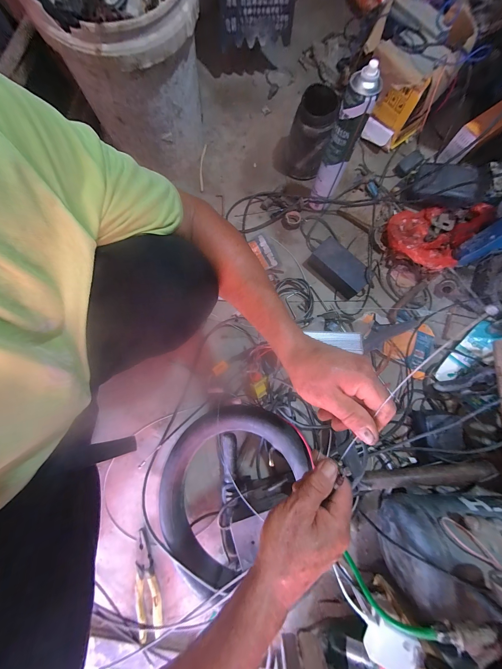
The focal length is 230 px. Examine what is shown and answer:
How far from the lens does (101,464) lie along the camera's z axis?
543mm

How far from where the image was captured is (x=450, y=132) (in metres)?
0.713

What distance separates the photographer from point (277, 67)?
83.7 centimetres

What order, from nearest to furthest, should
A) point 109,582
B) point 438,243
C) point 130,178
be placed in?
point 130,178
point 109,582
point 438,243

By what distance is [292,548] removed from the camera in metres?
0.215

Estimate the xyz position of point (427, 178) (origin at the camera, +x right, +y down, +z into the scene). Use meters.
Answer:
(0.495, -0.439, 0.649)

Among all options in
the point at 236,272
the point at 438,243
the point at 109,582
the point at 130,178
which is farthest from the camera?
the point at 438,243

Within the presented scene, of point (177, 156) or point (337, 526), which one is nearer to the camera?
point (337, 526)

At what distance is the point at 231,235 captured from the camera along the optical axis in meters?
0.301

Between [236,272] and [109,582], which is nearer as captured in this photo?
[236,272]

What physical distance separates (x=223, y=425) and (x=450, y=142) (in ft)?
3.542

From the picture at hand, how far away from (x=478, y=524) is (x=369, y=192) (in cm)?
84.5

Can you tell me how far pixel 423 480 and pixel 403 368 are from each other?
0.835 feet

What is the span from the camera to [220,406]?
0.529 m

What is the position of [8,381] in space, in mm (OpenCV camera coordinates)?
(-186, 36, 178)

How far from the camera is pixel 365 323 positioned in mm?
625

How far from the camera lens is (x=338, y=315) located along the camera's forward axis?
0.642 m

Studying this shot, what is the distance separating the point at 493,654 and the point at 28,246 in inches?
25.70

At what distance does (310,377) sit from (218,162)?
80.5 cm

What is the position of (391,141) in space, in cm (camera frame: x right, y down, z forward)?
(45.7, -62.8, 75.3)

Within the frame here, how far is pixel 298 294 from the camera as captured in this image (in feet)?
2.157

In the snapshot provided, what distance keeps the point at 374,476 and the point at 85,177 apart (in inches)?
26.61

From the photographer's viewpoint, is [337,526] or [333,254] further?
[333,254]
